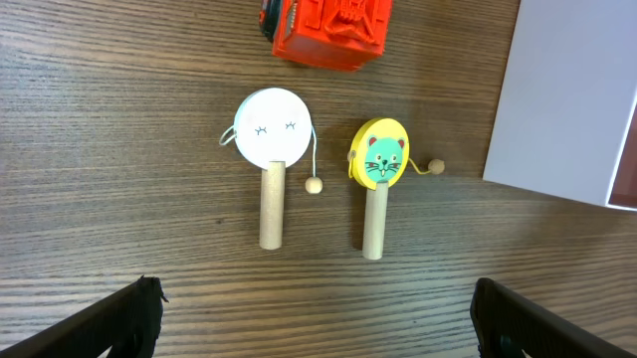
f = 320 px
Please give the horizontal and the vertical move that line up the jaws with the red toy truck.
The move is 0.4 cm right and 6.7 cm up.
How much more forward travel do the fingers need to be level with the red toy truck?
It's 9.3 cm.
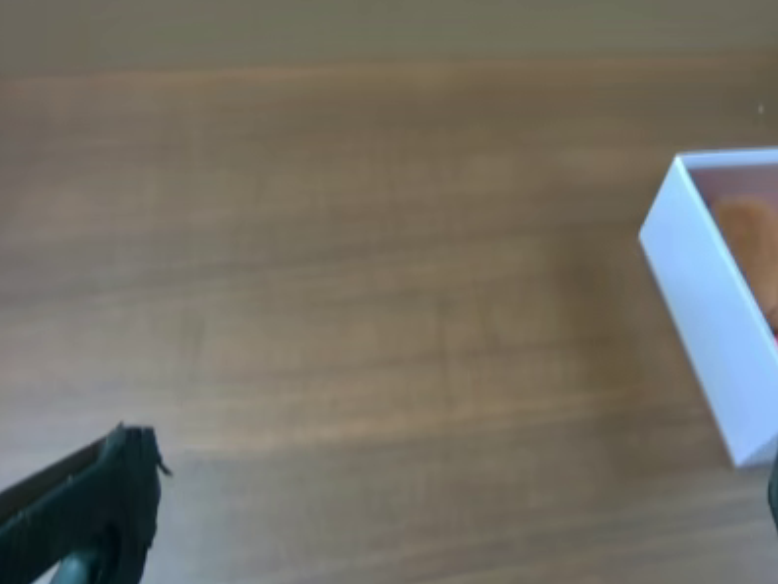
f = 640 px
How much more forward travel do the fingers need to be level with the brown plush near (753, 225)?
It's 31.2 cm.
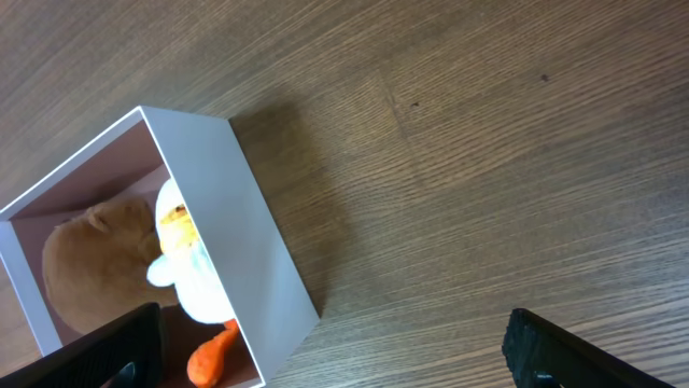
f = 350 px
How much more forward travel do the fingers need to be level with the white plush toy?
It's 12.9 cm.
